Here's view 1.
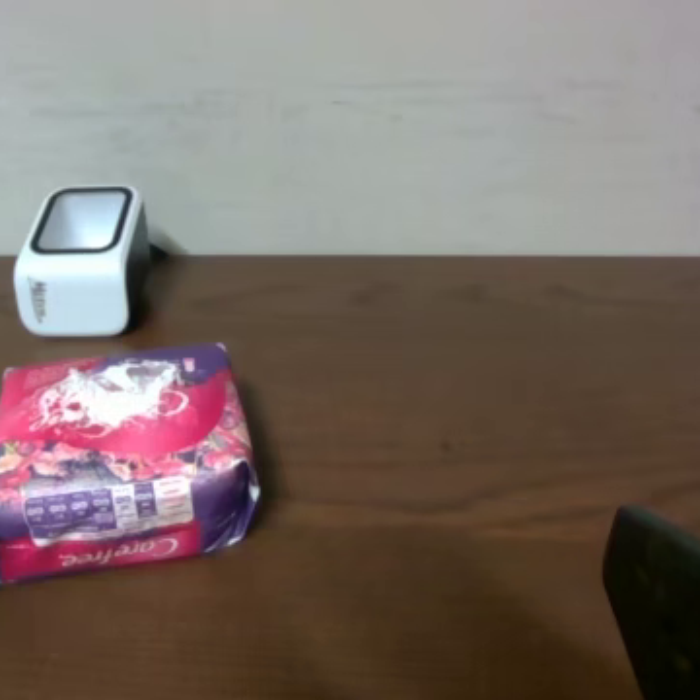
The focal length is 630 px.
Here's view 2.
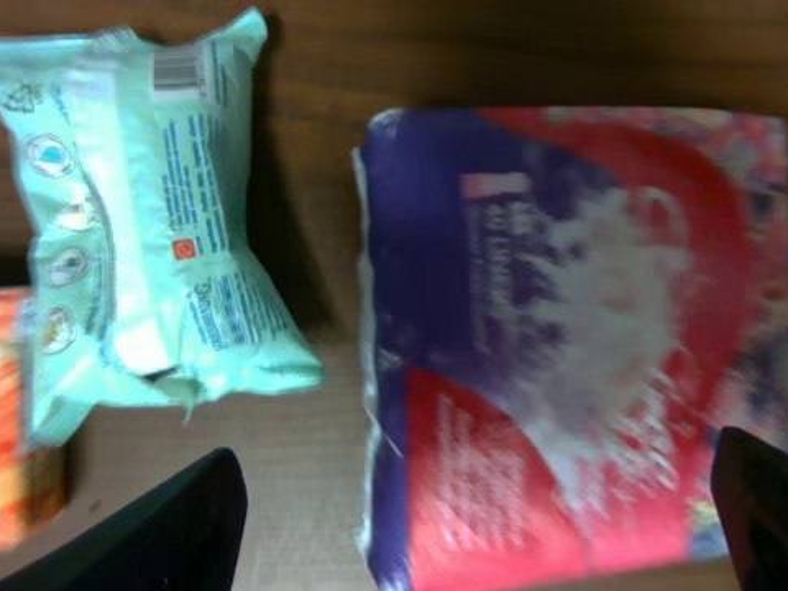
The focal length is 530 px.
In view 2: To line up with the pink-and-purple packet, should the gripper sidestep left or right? right
